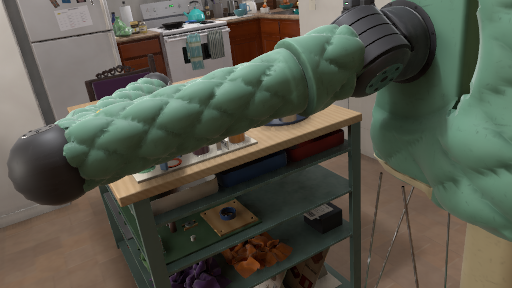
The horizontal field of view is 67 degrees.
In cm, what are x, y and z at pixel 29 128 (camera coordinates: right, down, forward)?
(-144.8, -9.9, 247.6)

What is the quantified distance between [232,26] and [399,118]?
155.13 inches

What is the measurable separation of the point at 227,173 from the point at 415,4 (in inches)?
31.35

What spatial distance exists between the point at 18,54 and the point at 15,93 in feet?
0.78

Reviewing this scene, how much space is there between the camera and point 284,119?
1.31 metres

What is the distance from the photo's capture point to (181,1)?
4.64 m

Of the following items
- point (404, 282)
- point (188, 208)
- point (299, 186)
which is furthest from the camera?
point (404, 282)

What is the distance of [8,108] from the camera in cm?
238.6

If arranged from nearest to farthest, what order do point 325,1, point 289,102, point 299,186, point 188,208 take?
1. point 289,102
2. point 188,208
3. point 299,186
4. point 325,1

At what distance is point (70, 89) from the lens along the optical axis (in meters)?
3.63

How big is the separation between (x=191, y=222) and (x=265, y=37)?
3659 mm

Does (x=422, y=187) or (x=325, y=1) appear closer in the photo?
(x=422, y=187)

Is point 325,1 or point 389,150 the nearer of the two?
point 389,150

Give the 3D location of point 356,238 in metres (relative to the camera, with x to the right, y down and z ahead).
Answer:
(0.403, 0.379, 1.552)

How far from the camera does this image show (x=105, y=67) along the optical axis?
12.248 ft

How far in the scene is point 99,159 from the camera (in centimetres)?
53.1

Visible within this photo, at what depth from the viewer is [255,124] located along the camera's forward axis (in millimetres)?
615

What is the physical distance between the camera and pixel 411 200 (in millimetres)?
2326

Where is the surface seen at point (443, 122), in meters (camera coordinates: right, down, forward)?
(0.333, -0.038, 0.688)

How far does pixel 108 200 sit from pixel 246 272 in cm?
94.0

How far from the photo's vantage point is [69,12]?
3.45m

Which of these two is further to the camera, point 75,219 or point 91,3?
point 91,3

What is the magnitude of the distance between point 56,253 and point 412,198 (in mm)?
2119
